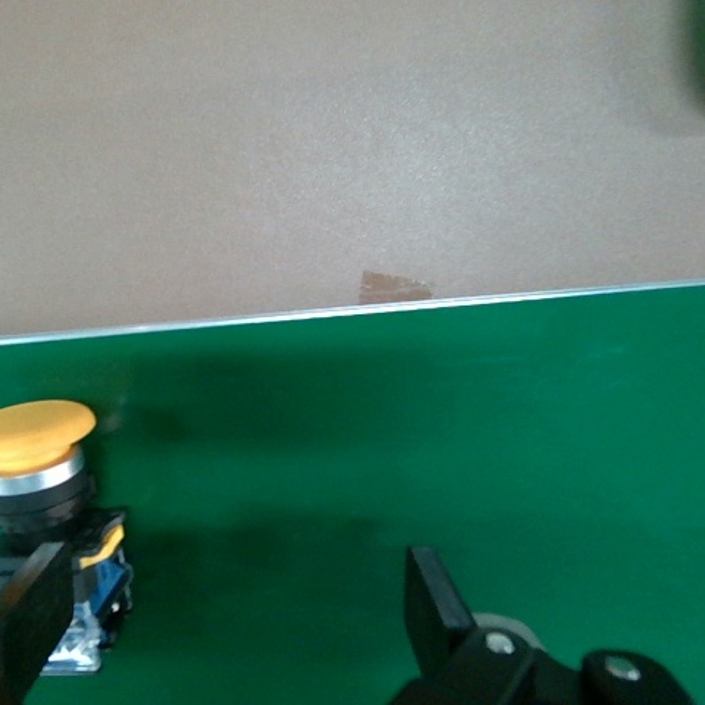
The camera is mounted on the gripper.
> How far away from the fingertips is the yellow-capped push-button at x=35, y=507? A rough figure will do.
6 centimetres
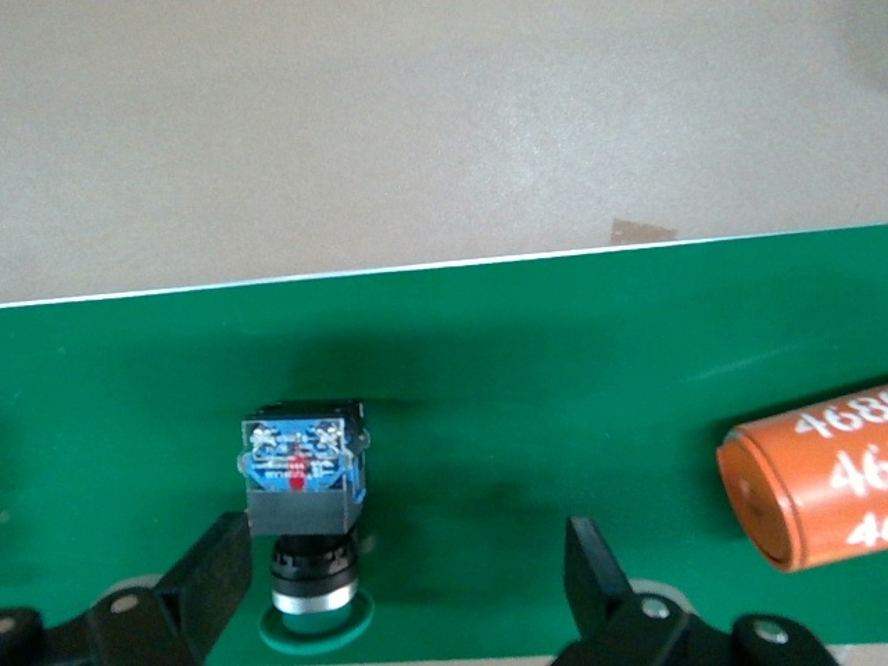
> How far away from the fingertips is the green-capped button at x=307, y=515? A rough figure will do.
3 centimetres
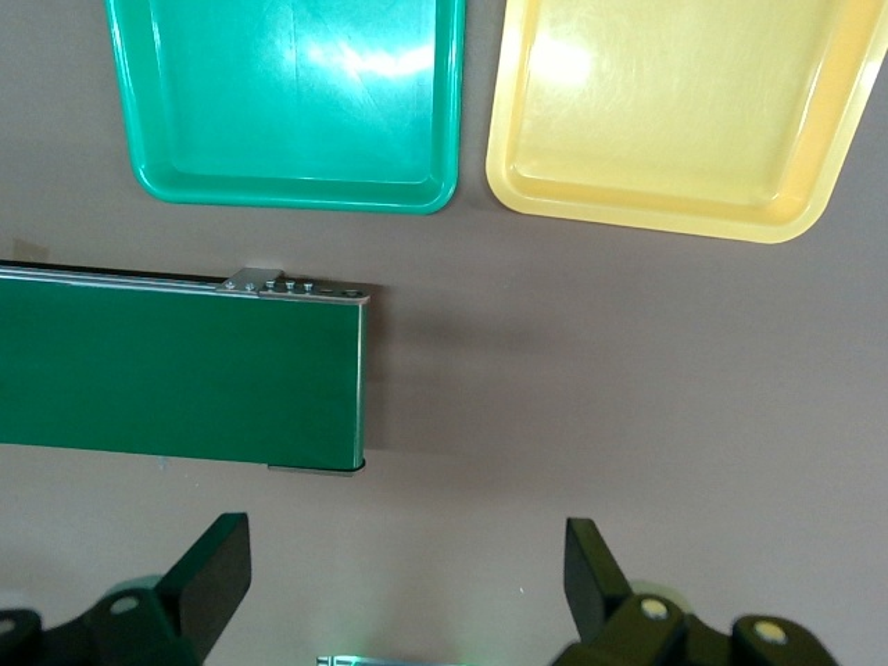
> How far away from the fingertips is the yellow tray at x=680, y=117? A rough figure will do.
39 centimetres
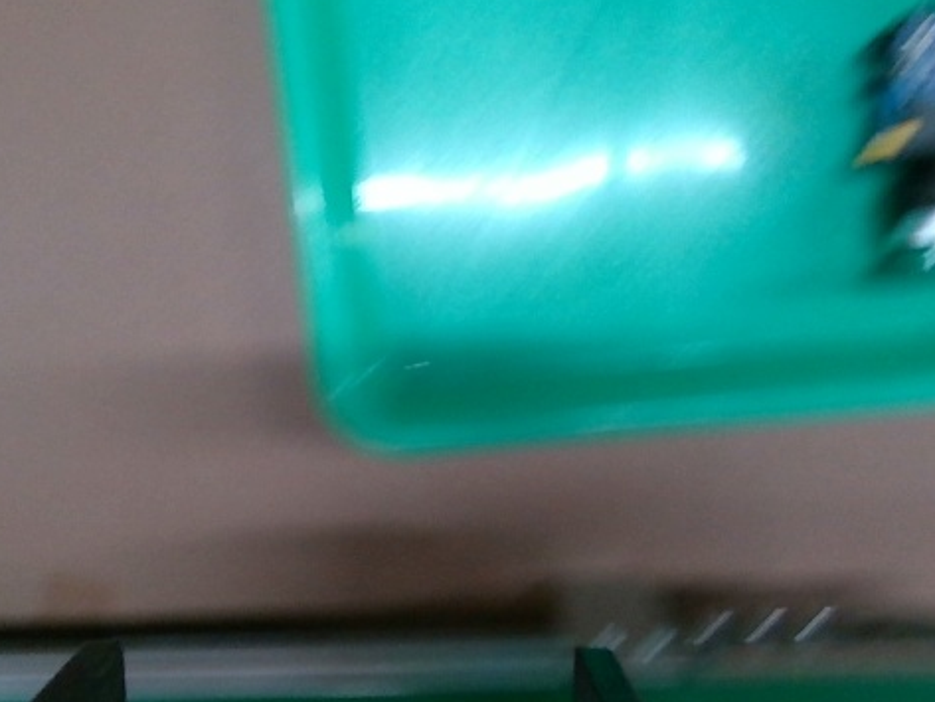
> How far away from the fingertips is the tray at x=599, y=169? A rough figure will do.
18 centimetres
